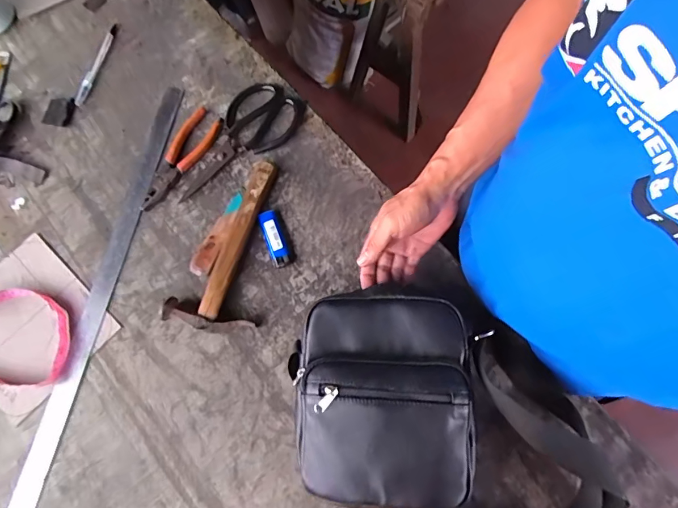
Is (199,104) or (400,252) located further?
(199,104)

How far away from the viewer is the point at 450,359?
18.04 inches

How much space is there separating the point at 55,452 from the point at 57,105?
0.49 meters

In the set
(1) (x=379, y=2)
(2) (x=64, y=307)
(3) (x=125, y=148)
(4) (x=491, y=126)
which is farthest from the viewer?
(1) (x=379, y=2)

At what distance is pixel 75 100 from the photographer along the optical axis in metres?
0.64

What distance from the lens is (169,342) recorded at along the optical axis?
1.757 feet

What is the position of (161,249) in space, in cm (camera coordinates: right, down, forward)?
(-24.2, -0.7, 57.2)

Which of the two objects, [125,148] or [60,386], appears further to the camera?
[125,148]

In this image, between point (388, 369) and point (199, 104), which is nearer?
point (388, 369)

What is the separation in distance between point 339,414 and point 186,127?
1.484ft

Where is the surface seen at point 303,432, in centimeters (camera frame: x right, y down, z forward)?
(-3.8, 19.2, 45.1)

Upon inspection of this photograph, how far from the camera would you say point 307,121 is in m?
0.62

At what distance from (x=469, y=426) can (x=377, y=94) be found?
1.37 metres

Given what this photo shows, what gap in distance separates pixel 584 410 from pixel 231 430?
42.5 centimetres

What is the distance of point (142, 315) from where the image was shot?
54.7 cm

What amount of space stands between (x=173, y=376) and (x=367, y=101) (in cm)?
133.1

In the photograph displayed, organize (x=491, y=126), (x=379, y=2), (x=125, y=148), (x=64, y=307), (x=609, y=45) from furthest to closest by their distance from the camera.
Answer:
1. (x=379, y=2)
2. (x=125, y=148)
3. (x=64, y=307)
4. (x=491, y=126)
5. (x=609, y=45)

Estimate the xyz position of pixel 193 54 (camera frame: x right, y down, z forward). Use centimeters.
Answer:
(-23.1, -31.6, 66.4)

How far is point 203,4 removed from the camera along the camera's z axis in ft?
2.23

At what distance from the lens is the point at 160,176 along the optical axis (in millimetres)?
590

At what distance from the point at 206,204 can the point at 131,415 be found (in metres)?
0.28

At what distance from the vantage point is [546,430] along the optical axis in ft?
1.42

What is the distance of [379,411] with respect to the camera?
432mm
